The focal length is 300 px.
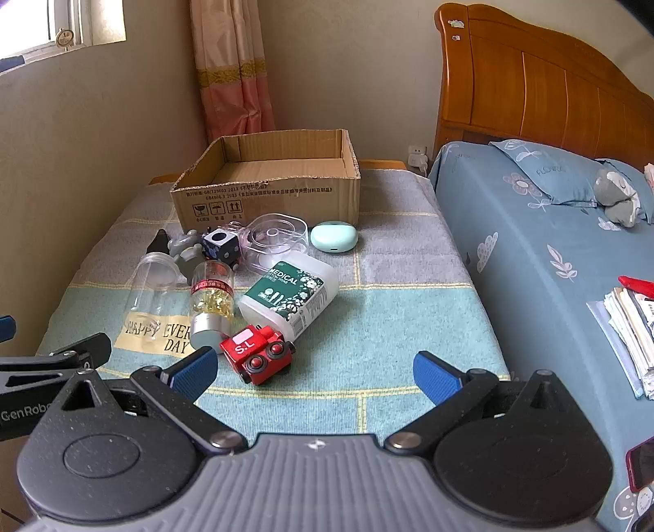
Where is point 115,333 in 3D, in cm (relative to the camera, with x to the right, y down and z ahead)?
(-23.7, 6.3, 30.0)

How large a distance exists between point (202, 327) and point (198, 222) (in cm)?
20.1

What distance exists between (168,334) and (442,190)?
1.08 metres

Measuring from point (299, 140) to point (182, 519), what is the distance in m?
0.61

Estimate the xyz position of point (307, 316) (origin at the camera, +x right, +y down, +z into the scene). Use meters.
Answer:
(-0.008, 0.034, 0.284)

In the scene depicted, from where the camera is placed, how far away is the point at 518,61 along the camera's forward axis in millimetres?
789

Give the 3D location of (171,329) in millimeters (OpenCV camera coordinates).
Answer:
(-158, 53, 304)

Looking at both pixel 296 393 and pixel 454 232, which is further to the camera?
pixel 454 232

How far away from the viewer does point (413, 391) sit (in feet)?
0.80

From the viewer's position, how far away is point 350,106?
1.15 meters

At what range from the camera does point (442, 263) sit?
364 mm

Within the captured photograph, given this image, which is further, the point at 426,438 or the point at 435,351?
the point at 435,351

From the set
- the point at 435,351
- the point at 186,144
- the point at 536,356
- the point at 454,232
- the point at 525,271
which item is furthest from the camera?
the point at 454,232

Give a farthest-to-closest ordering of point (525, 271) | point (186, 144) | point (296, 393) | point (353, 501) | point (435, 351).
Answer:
1. point (186, 144)
2. point (525, 271)
3. point (435, 351)
4. point (296, 393)
5. point (353, 501)

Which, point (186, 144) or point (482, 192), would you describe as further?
point (186, 144)

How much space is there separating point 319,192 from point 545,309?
497mm

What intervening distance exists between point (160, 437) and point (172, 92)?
969mm

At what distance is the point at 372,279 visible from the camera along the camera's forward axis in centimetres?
34.8

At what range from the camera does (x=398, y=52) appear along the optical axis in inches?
37.97

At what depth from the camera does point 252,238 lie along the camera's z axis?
0.37 m

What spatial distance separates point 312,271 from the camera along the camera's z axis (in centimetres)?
29.9

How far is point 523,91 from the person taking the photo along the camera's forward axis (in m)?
0.85

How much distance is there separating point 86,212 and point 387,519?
0.64 m
